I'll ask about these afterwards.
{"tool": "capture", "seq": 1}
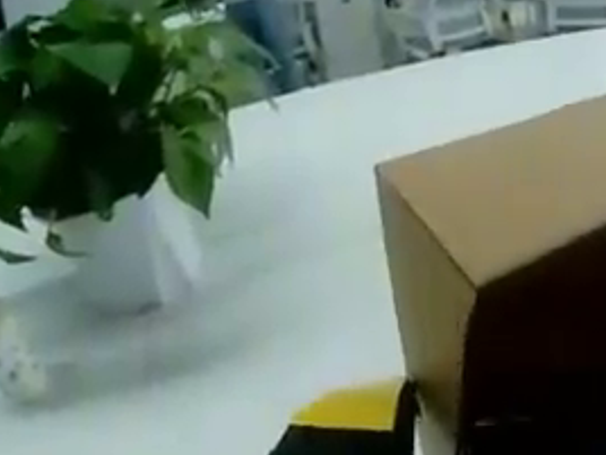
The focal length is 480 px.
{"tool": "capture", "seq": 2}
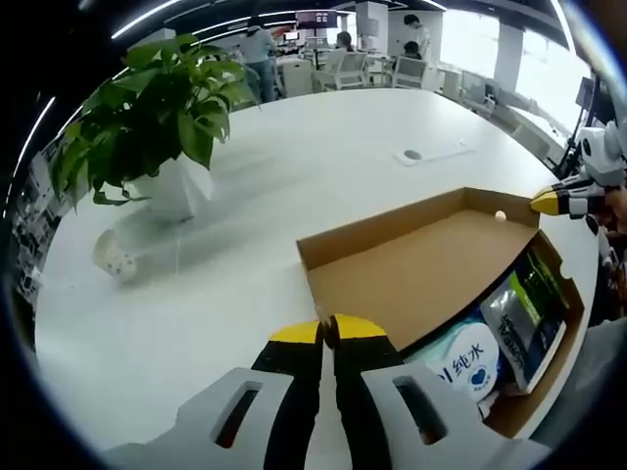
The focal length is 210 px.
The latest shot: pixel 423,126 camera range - 522 millimetres.
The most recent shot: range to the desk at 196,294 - 235 millimetres.
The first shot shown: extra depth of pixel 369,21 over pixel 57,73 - 2728 millimetres.
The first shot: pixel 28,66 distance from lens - 305 millimetres.
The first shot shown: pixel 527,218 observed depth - 66 millimetres.
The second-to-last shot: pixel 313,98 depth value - 925 millimetres.
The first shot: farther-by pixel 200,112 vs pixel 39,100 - 100 millimetres.
